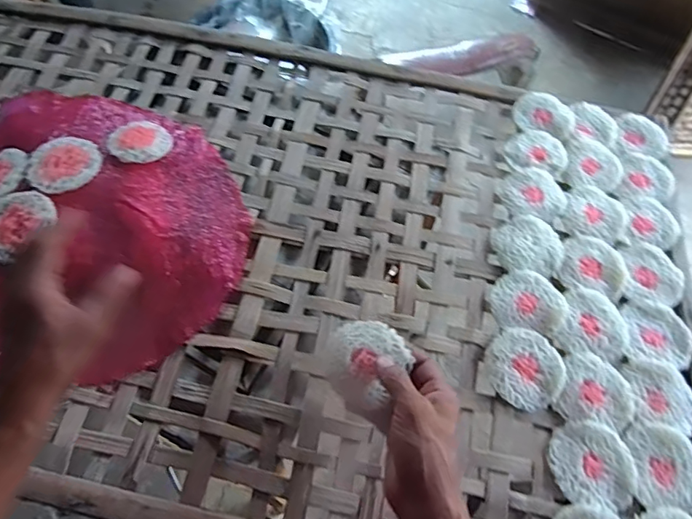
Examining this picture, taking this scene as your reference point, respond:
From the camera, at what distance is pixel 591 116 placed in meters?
0.67

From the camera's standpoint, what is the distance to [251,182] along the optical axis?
612 mm

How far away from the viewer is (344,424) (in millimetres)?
504

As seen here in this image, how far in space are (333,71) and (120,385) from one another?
47.6 cm

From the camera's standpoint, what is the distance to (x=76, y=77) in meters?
0.67

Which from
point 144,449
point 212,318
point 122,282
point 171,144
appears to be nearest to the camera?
point 122,282

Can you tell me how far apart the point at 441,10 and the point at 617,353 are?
1.69 m

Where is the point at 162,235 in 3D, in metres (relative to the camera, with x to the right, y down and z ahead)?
(-0.202, -0.028, 0.551)

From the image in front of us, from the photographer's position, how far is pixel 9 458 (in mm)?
387

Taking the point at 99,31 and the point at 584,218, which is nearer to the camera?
the point at 584,218

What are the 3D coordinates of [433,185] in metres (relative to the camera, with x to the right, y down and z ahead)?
(0.108, -0.094, 0.620)

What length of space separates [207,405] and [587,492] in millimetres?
363

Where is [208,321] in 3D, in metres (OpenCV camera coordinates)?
(-0.146, 0.063, 0.538)

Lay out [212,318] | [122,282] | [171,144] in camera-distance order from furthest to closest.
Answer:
[171,144]
[212,318]
[122,282]

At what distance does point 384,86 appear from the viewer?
68.7 centimetres

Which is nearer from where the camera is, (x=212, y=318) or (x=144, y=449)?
(x=144, y=449)

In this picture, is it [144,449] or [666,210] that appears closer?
[144,449]

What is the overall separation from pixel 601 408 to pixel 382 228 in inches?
11.27

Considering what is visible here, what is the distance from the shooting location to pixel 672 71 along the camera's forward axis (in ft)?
4.82

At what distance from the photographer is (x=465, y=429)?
51.0 centimetres

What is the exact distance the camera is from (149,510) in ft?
1.53

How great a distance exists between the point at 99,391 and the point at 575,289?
20.16 inches

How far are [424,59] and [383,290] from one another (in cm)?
132.4
